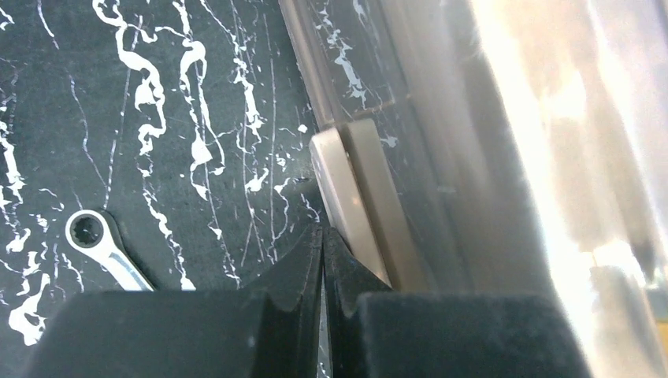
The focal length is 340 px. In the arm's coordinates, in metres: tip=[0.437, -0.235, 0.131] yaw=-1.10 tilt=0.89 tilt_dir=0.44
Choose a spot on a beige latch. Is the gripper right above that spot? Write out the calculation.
Beige latch: pixel (354, 196)
Where the gripper would land: (319, 217)
Gap right in the picture ≈ 0.013 m
Gap up in the picture ≈ 0.016 m
Picture right, in the arm's axes = (cos(yaw), sin(yaw)) = (cos(-1.10), sin(-1.10)) = (0.454, -0.891)
Picture up, in the arm's axes = (-sin(yaw), cos(yaw)) = (0.891, 0.454)
Move = gap right × picture right + gap up × picture up = 0.013 × (0.454, -0.891) + 0.016 × (0.891, 0.454) = (0.020, -0.004) m
Goal = tip + move = (0.437, -0.235) + (0.020, -0.004) = (0.457, -0.239) m
Length of the move = √(0.020² + (-0.004)²) = 0.02040 m
Lined up (within 0.02 m)? 0.02040 ≥ 0.02, so no
